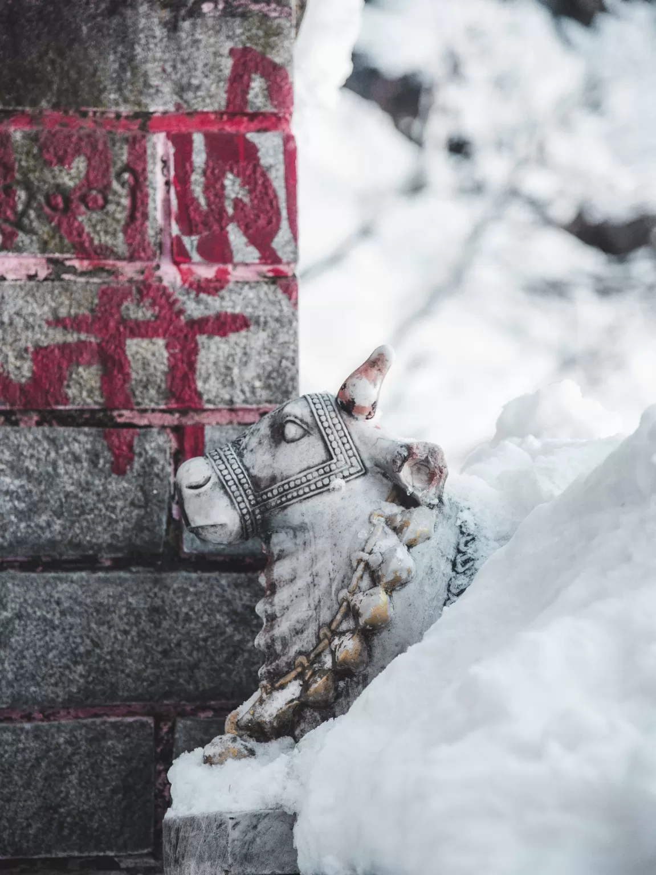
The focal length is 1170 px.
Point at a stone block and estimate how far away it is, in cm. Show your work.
Location: (234, 197)
Edges: (220, 133), (248, 262)
Size in pixels = √((248 − 220)² + (262 − 133)²) = 132 px
Actual size ≈ 17.5 cm
Depth = focal length × actual size ÷ size in pixels = 1170 × 17.5 ÷ 132 = 155.1 cm
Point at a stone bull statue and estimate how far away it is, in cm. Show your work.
Location: (330, 550)
Edges: (302, 735), (376, 350)
Size in pixels = √((376 − 302)² + (735 − 350)²) = 392 px
Actual size ≈ 39.5 cm
Depth = focal length × actual size ÷ size in pixels = 1170 × 39.5 ÷ 392 = 117.9 cm
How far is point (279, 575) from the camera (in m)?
1.197
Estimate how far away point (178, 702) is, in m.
1.524
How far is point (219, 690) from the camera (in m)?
1.527
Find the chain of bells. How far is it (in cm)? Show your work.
Location: (342, 645)
Edges: (219, 764), (431, 512)
Size in pixels = √((431 − 219)² + (764 − 512)²) = 329 px
Actual size ≈ 31.9 cm
Depth = focal length × actual size ÷ size in pixels = 1170 × 31.9 ÷ 329 = 113.4 cm
